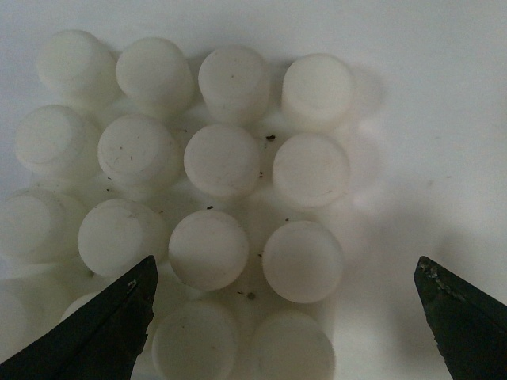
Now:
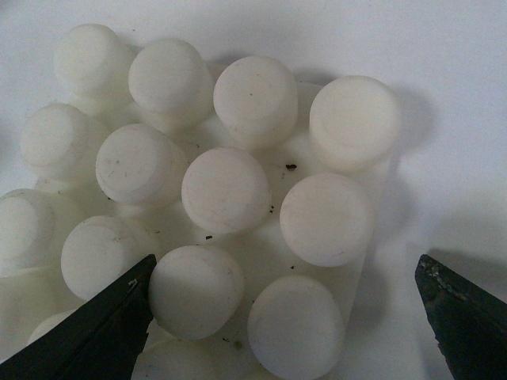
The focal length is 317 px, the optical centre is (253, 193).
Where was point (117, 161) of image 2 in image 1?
moved
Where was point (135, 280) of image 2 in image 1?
on the gripper
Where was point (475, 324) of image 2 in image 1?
on the gripper
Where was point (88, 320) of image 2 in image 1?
on the gripper
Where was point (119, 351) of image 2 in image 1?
on the gripper
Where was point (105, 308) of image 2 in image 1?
on the gripper
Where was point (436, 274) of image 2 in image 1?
on the gripper
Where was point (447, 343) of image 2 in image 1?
on the gripper
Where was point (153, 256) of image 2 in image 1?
on the gripper
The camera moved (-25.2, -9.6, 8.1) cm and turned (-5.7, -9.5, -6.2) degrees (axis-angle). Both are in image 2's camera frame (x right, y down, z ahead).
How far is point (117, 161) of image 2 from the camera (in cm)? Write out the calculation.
In image 1: it moved, so can't triangulate
Estimated depth ≈ 10.0 cm
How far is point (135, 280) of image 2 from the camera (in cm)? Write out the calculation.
In image 1: it moves with the camera, so can't triangulate
Estimated depth ≈ 8.5 cm
